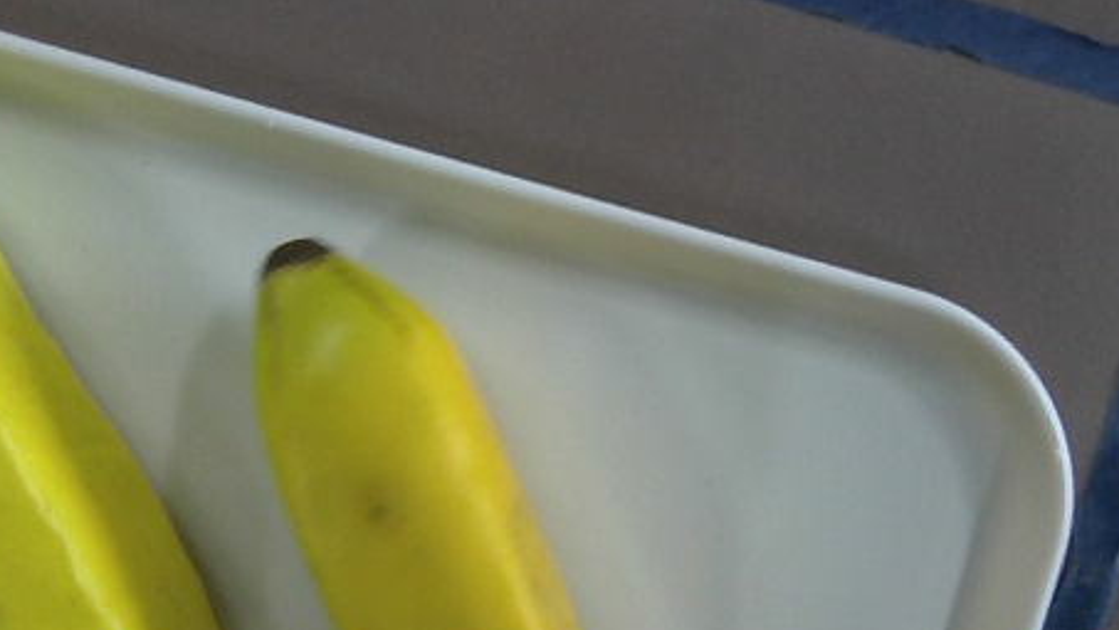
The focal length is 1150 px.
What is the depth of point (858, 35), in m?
0.198
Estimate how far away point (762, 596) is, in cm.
19.8
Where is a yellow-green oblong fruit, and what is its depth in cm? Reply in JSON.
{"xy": [443, 589], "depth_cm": 16.8}
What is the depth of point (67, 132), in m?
0.203
